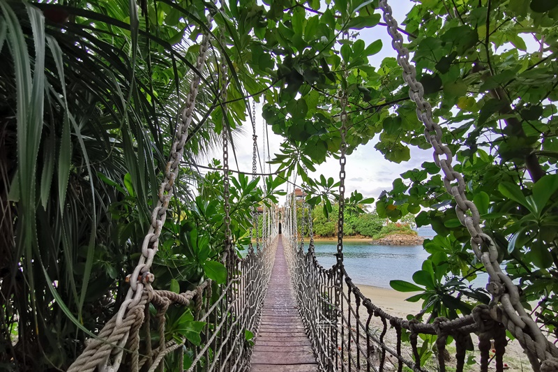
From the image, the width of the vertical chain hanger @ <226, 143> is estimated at 0.03 metres.
